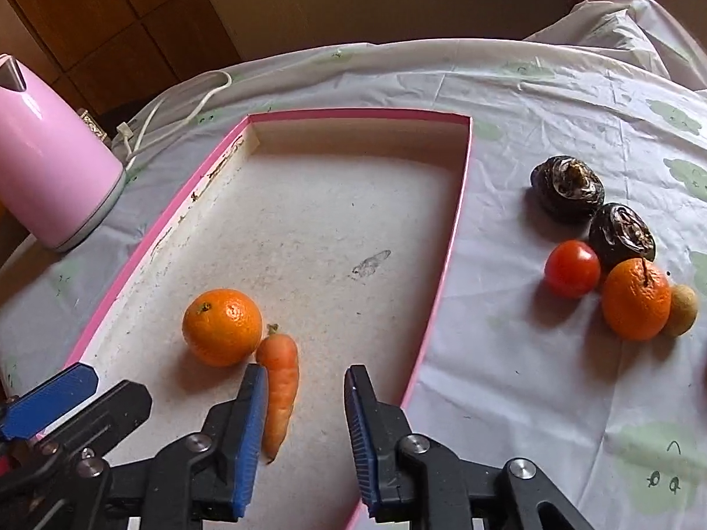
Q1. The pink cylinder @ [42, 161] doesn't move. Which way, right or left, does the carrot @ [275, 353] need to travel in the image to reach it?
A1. left

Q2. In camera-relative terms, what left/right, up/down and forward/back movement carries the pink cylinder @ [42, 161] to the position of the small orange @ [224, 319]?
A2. 9.4in to the right; 5.7in down; 4.9in back

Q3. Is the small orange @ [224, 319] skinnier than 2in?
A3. yes

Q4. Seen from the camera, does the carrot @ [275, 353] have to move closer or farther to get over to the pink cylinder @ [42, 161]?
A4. farther

